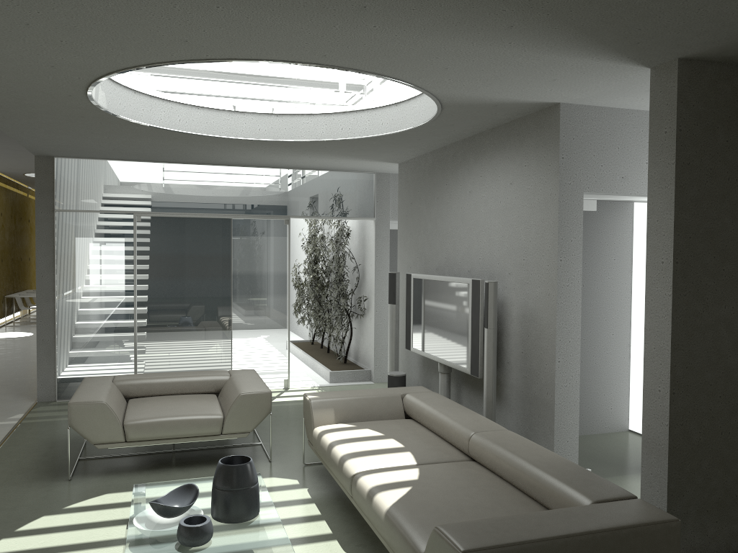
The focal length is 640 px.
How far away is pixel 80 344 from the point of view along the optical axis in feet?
23.4

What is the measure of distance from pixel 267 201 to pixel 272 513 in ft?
15.6

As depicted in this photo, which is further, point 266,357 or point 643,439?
point 266,357

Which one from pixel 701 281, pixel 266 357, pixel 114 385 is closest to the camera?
pixel 701 281

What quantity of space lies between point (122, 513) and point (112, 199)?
4.15 metres

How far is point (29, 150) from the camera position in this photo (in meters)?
6.57

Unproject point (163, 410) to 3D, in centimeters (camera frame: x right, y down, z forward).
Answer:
(-160, 104, 499)

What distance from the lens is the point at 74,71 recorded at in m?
3.69

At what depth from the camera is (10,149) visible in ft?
33.8

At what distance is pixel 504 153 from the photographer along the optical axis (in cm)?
506

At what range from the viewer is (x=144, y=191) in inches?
287

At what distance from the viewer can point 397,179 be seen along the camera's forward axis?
27.1 feet

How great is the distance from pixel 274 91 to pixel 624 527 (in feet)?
13.3

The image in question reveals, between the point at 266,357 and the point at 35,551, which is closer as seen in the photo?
the point at 35,551

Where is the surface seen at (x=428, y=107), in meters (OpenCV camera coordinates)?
(0.46, -1.30, 4.93)

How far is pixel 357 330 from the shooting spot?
350 inches

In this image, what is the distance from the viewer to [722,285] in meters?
3.50

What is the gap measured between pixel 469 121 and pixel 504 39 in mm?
1905

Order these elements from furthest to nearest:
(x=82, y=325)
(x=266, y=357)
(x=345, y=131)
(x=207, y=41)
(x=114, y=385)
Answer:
1. (x=266, y=357)
2. (x=82, y=325)
3. (x=345, y=131)
4. (x=114, y=385)
5. (x=207, y=41)

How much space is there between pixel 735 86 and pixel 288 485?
3765 millimetres

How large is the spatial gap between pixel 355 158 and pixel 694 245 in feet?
13.7

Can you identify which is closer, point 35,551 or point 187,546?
point 187,546

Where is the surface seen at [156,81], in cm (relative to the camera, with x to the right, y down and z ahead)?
(-164, -150, 492)
